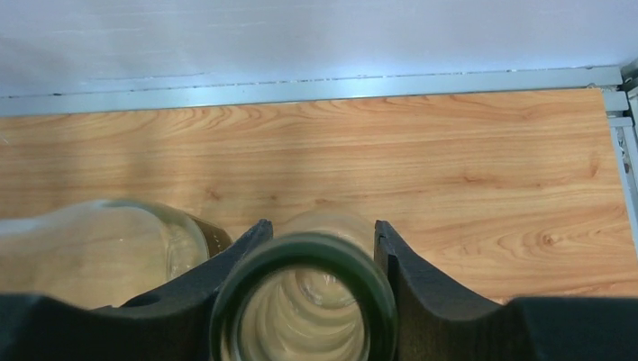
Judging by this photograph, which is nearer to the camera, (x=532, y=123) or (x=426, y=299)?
(x=426, y=299)

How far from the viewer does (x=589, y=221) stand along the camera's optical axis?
1.162ft

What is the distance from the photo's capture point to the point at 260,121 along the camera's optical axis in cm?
38.5

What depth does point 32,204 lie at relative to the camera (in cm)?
37.5

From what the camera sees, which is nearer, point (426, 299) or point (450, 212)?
point (426, 299)

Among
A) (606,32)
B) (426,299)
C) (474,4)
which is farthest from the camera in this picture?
(606,32)

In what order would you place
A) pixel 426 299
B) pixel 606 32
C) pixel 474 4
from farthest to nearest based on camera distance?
pixel 606 32 → pixel 474 4 → pixel 426 299

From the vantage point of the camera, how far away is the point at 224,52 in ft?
1.154

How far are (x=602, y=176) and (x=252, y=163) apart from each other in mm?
342

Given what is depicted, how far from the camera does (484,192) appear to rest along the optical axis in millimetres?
363

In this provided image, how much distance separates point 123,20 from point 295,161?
18.0 centimetres

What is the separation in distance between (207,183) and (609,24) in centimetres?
39.3

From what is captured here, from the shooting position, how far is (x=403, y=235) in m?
0.358

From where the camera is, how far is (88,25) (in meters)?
0.305

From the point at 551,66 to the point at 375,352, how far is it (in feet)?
1.388

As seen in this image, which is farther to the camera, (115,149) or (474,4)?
(115,149)

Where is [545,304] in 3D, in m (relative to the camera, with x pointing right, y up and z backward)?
(0.020, -0.011, -0.033)

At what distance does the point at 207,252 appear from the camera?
251 millimetres

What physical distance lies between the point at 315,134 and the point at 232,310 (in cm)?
30.5

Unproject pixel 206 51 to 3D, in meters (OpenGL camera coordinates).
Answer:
(-0.099, 0.114, -0.349)

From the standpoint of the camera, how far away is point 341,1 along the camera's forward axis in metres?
0.287

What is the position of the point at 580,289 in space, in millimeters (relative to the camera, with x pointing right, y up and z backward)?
(241, -101, -341)

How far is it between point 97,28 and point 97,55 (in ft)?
0.143
